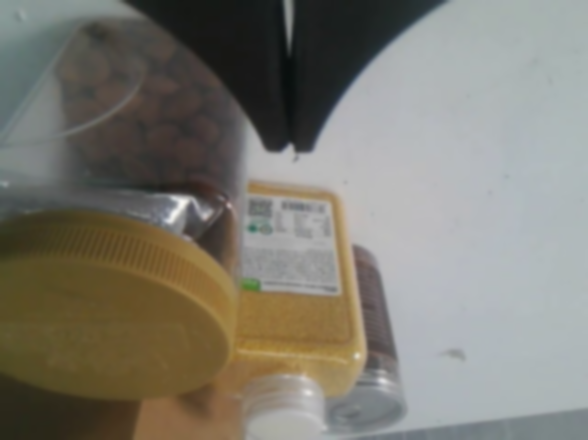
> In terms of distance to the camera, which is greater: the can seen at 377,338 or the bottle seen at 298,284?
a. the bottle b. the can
b.
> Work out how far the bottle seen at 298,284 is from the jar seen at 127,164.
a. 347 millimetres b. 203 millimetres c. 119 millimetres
c.
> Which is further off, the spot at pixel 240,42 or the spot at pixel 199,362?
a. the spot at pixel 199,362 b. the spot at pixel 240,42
a.
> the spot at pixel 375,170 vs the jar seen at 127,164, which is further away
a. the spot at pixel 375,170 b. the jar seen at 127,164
a.
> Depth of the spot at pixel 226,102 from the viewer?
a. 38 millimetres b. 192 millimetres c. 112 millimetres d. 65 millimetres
b.
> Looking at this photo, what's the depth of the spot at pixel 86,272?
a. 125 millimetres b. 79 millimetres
a.
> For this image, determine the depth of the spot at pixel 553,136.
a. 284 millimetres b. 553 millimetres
a.
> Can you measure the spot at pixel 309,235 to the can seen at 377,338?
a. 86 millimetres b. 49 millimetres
a.
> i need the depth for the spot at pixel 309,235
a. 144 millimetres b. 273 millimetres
b.
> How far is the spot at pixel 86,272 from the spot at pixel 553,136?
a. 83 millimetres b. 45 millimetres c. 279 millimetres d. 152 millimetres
c.
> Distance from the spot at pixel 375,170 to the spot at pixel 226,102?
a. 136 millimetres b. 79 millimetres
a.
